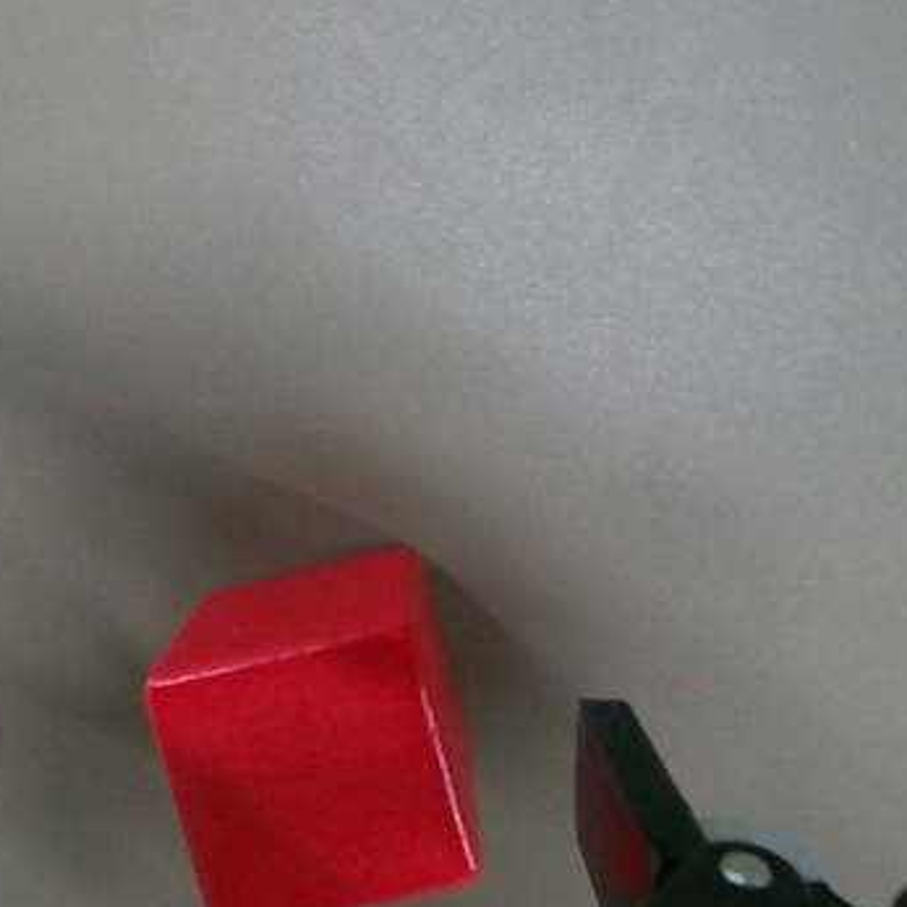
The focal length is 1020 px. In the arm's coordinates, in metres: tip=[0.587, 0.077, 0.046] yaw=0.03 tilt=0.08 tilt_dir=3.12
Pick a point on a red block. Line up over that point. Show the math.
Red block: at (304, 701)
Where the gripper would land: (287, 703)
Error right in the image ≈ 0.002 m
Error up in the image ≈ 0.001 m
Image right, in the arm's axes = (cos(yaw), sin(yaw)) = (cos(0.03), sin(0.03)) = (1.000, 0.030)
Image up, in the arm's axes = (-sin(yaw), cos(yaw)) = (-0.030, 1.000)
Move = error right × image right + error up × image up = 0.002 × (1.000, 0.030) + 0.001 × (-0.030, 1.000) = (0.002, 0.001) m
New position = tip + move = (0.587, 0.077) + (0.002, 0.001) = (0.589, 0.078) m
Length of the move = √(0.002² + 0.001²) = 0.002 m
Lined up to begin with (within 0.02 m)? 0.002 < 0.02, so yes
